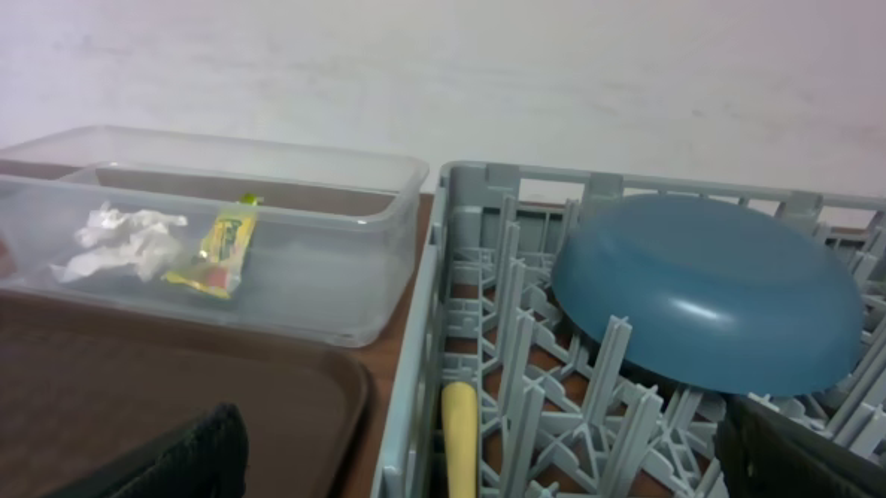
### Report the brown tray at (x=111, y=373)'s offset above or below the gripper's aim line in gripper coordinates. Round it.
Down 12 centimetres.

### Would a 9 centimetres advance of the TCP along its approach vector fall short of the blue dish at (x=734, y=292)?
Yes.

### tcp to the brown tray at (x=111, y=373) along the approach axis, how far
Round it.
18 centimetres.

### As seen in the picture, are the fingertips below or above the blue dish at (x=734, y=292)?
Below.

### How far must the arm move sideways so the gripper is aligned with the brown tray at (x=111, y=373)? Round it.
Left 24 centimetres.

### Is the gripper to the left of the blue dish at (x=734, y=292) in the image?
Yes.

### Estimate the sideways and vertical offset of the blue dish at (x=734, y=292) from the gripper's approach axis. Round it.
Right 15 centimetres and down 6 centimetres.

